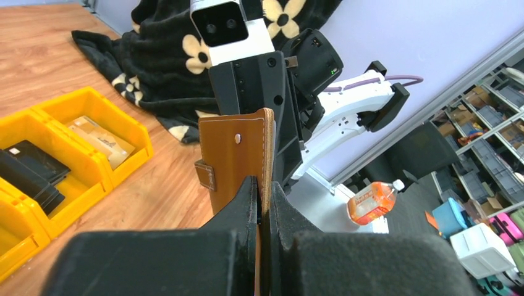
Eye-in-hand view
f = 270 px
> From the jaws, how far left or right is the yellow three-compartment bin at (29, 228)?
I'd say 316 millimetres to the left.
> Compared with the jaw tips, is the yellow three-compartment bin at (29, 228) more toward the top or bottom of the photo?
The yellow three-compartment bin at (29, 228) is nearer the bottom of the photo than the jaw tips.
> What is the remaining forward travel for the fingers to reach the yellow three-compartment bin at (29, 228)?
Still 59 millimetres.
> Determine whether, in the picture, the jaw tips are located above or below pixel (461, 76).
The jaw tips appear below pixel (461, 76) in the picture.
